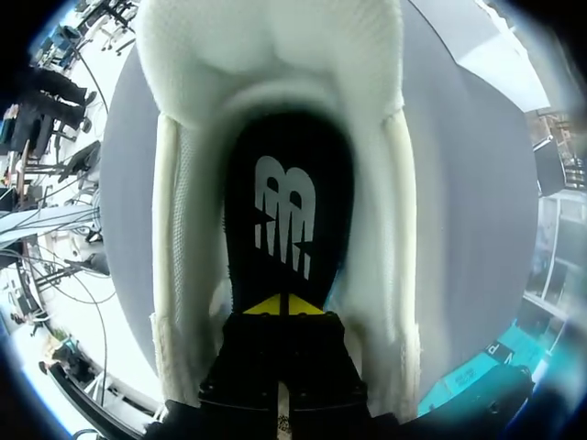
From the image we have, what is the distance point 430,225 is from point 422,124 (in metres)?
0.083

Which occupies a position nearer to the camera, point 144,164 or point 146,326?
point 144,164

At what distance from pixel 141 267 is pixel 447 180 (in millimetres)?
276

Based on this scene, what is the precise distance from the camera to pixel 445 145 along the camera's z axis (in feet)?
0.376

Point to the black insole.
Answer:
[290, 211]

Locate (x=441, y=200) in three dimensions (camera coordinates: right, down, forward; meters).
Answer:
(0.126, -0.018, 0.121)

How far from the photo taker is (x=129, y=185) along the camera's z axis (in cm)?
12.6

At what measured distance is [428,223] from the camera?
0.404ft

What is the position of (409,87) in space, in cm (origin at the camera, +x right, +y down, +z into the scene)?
(10.4, -11.4, 11.0)

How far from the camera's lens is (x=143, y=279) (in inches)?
5.37

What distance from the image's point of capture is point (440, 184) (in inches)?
4.69

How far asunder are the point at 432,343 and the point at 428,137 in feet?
0.696

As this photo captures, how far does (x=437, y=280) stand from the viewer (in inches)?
5.07

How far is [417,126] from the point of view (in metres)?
0.114

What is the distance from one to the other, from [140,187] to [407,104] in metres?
0.229

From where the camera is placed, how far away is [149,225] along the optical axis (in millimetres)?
130
